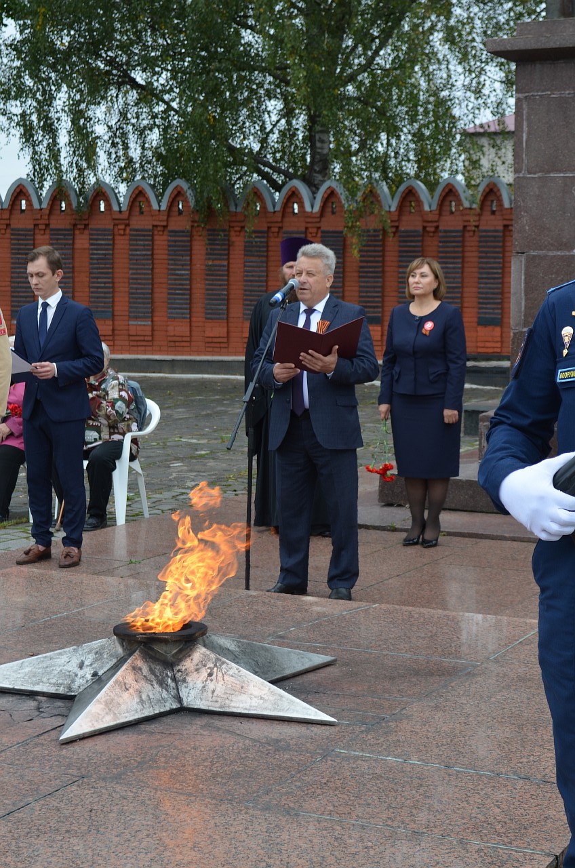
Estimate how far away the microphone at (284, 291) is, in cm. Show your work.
Opposite edges: (271, 306), (297, 280)
True size parallel to the image plane ≈ 19.7 cm
Size in the image = sqrt((297 - 271)^2 + (306 - 280)^2) = 37 px
Focal length ≈ 1140 px
Depth = focal length * true size / size in the image = 1140 * 19.7 / 37 = 607.0 cm
